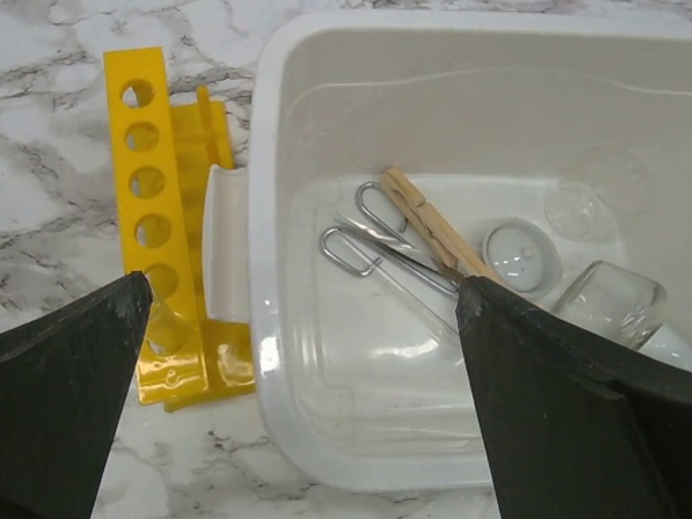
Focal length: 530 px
Q: For the yellow holed rack @ (149, 232) to come early in a sideways sweep across the picture, which side should the sweep start on, left or right?
A: left
Q: Is a rightward sweep from the image centre the one that risks meeting the yellow holed rack @ (149, 232)?
A: no
